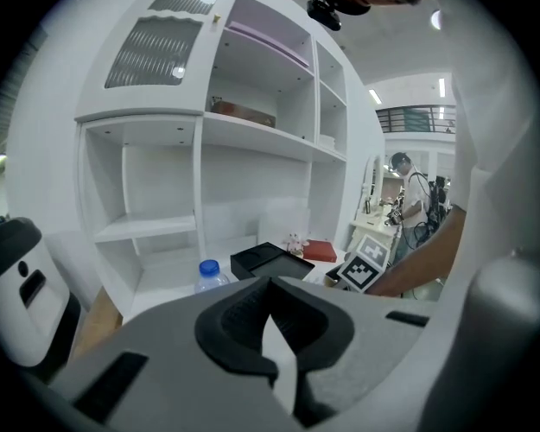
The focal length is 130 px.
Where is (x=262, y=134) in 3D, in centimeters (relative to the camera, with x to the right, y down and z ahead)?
(-2.4, -25.0, 35.8)

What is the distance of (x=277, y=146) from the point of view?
19.49 inches

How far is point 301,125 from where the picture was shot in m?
0.479

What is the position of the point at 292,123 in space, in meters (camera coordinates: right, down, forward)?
(0.102, -0.423, 0.513)

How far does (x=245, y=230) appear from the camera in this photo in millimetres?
699

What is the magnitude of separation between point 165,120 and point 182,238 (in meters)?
0.465

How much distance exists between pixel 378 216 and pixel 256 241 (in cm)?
156.3

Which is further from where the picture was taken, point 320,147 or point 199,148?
point 320,147

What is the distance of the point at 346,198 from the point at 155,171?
4.552 feet

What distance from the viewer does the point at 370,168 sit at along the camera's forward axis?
128.9cm

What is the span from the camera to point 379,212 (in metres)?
1.409

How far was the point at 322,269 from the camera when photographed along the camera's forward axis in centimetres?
53.9

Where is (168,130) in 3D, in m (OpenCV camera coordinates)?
(-0.250, -0.212, 0.237)

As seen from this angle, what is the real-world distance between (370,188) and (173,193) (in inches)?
73.59

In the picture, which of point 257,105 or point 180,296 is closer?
point 180,296

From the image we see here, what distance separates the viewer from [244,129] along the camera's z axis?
31.5cm

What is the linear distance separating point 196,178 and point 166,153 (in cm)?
29.6

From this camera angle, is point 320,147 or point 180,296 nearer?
point 180,296

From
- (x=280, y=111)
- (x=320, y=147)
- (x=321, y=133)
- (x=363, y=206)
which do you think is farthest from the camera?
(x=363, y=206)

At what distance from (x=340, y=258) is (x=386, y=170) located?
454.4 cm

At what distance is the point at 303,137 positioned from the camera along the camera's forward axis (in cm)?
48.1

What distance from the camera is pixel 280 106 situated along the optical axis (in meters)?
0.549

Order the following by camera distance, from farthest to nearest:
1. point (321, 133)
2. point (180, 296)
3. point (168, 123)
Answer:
point (321, 133) → point (180, 296) → point (168, 123)
